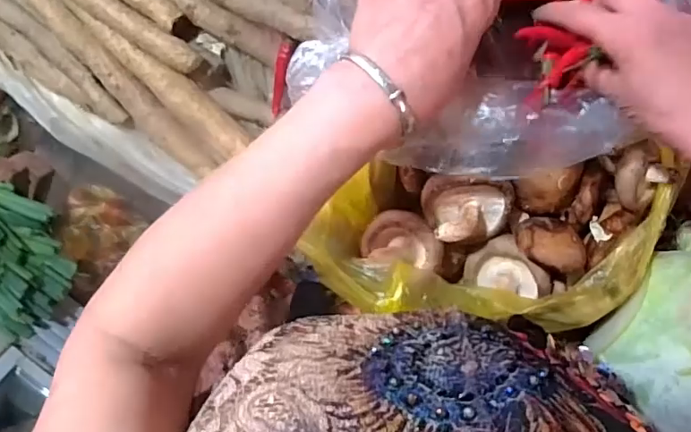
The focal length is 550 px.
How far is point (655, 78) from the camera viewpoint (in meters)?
0.271

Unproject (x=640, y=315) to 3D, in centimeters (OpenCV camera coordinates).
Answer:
(22.4, 7.7, 37.3)

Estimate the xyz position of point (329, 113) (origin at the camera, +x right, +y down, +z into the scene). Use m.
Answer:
(-0.009, -0.054, 0.286)

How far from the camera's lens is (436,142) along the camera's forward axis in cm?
34.7

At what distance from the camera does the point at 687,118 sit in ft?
0.872

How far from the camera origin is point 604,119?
1.075ft

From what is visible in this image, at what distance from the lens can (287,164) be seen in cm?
28.5

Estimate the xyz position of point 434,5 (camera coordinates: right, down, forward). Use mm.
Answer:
(46, -115, 282)

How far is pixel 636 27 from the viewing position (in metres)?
0.276

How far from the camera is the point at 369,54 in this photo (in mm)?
289

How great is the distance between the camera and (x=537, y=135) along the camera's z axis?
1.152 ft

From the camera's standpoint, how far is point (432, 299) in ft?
1.340
